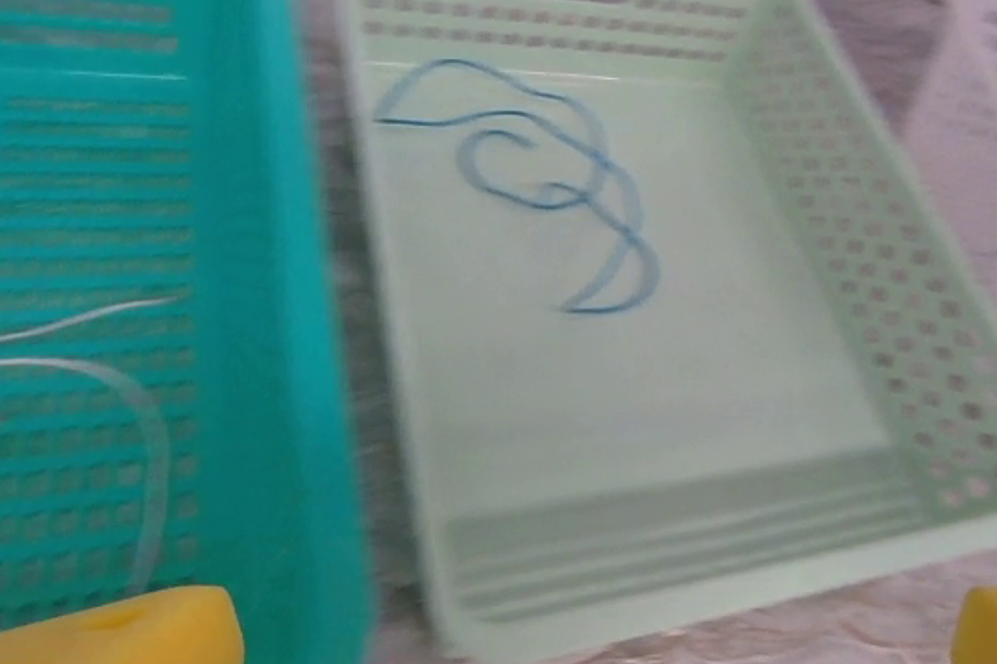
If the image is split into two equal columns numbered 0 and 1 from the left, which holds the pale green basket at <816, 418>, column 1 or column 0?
Column 1
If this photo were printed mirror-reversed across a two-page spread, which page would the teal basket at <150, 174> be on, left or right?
Right
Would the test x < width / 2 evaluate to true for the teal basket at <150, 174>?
Yes
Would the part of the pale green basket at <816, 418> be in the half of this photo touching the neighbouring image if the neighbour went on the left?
No
